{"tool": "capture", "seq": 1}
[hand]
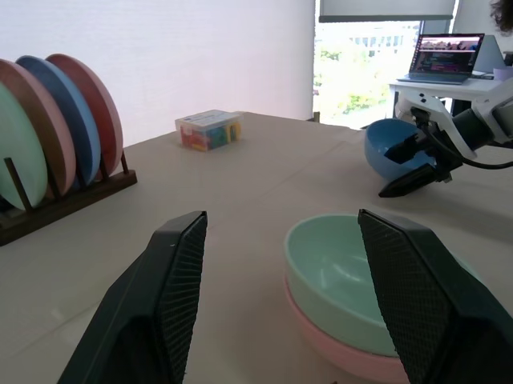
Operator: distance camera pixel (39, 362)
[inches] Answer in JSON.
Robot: {"answer_in": 9.7}
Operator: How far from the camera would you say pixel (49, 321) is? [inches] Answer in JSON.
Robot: {"answer_in": 11.1}
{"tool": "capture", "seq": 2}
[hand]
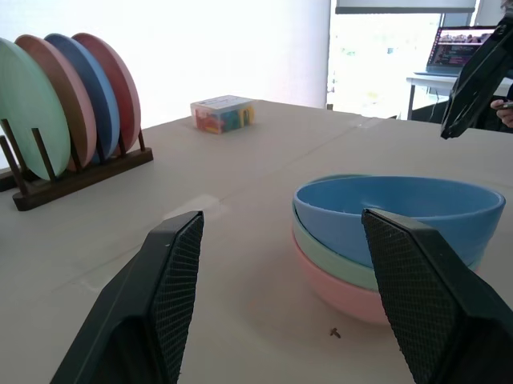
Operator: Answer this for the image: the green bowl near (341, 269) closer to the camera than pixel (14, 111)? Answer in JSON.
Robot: {"answer": true}
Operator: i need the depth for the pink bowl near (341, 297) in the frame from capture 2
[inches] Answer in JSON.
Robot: {"answer_in": 8.3}
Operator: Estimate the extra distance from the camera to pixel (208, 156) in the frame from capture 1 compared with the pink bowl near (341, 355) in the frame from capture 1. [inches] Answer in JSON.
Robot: {"answer_in": 17.1}
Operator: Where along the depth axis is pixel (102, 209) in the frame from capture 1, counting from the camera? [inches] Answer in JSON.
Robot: {"answer_in": 18.5}
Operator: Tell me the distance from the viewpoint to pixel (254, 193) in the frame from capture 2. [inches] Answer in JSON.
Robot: {"answer_in": 17.0}
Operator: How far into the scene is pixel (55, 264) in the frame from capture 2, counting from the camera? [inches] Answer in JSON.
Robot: {"answer_in": 12.7}
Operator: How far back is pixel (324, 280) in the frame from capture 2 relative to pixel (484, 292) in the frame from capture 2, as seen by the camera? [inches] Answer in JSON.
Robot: {"answer_in": 6.1}
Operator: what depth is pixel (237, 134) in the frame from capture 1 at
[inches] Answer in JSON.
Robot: {"answer_in": 28.5}
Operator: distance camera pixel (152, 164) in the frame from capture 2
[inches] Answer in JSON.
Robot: {"answer_in": 21.9}
